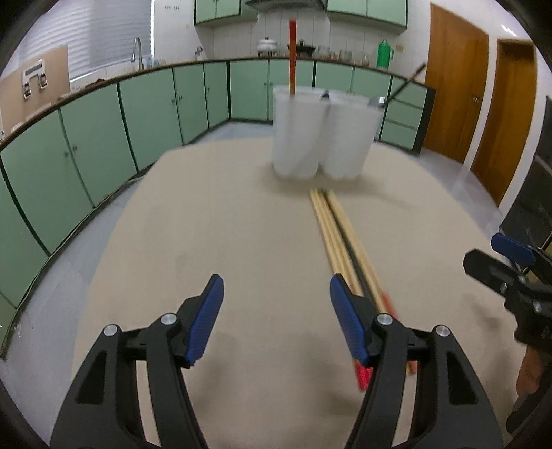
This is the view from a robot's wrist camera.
How far away from the viewer does the surface at <450, 245> sit in cm? No need to be exact. Format: JSON -> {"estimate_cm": 21}
which is nearer, the surface at <229, 310> or the surface at <450, 236>
Format: JSON -> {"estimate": "surface at <229, 310>"}
camera to the surface at <308, 134> distance pls
I need it in cm. No need to be exact. Format: JSON -> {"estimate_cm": 25}
Depth estimate for the surface at <287, 299>, please. I need it in cm. No need to be exact. Format: JSON -> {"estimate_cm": 17}
What's the length of the vector from the surface at <450, 245> to the surface at <308, 134> in cm? No need to be exact. Format: JSON -> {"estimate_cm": 24}
Out of the surface at <289, 311> and the surface at <436, 198>, which one is the farther away? Format: JSON -> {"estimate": "surface at <436, 198>"}
Measure the straight-line distance from the surface at <289, 311> to the surface at <287, 299>. I need it in cm. No need to be exact. Format: JSON -> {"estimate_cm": 1}
